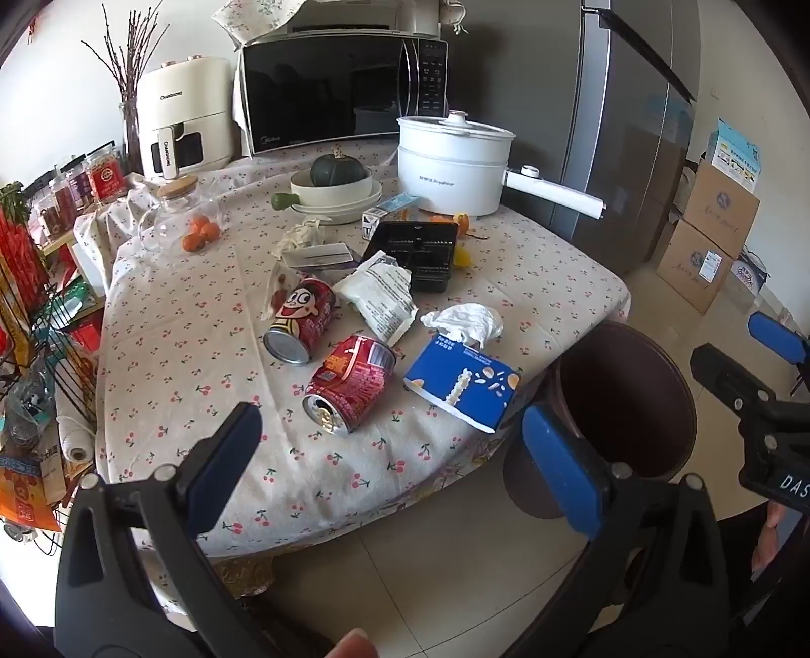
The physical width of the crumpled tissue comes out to three inches.
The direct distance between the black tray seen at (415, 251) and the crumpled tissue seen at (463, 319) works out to five inches.
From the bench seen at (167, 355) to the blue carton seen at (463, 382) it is thirteen inches.
